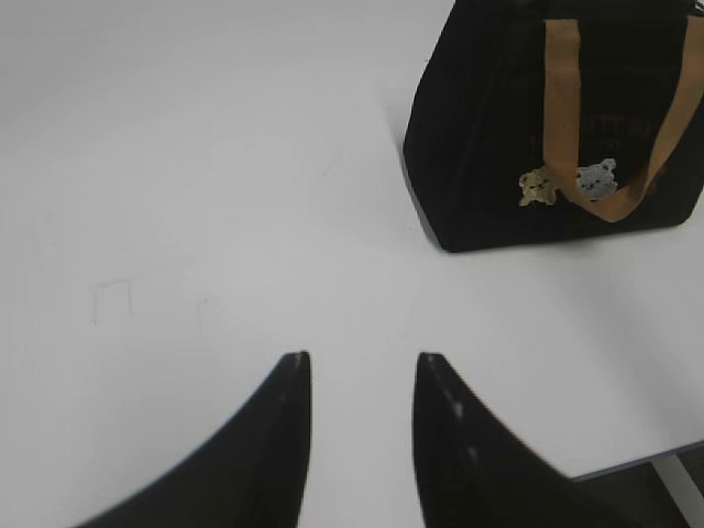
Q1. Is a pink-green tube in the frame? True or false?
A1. false

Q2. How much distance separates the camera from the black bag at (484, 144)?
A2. 36.4 centimetres

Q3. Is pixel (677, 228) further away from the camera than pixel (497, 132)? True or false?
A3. true

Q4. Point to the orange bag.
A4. no orange bag in view

